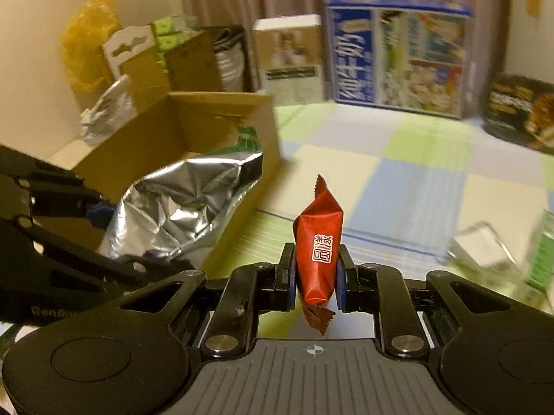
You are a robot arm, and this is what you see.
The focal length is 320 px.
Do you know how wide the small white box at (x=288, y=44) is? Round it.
about 5 inches
